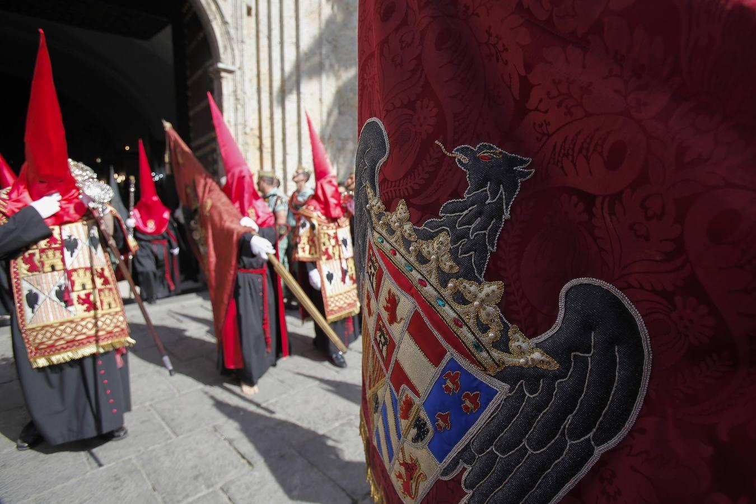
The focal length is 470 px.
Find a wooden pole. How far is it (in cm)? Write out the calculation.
Location: (134, 292)
Opposite edges: (94, 209), (172, 374)
Size in the image = √((172 − 94)² + (374 − 209)²) = 183 px
Actual size ≈ 118.1 cm
Depth = focal length × actual size ÷ size in the image = 470 × 118.1 ÷ 183 = 303.3 cm
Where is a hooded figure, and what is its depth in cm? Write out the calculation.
Location: (252, 276)
Opposite edges: (209, 93), (255, 392)
Size in the image = √((255 − 209)² + (392 − 93)²) = 303 px
Actual size ≈ 220.1 cm
Depth = focal length × actual size ÷ size in the image = 470 × 220.1 ÷ 303 = 341.4 cm
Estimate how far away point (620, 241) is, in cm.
100.2
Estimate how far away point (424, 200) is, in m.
1.172
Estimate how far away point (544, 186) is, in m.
1.056
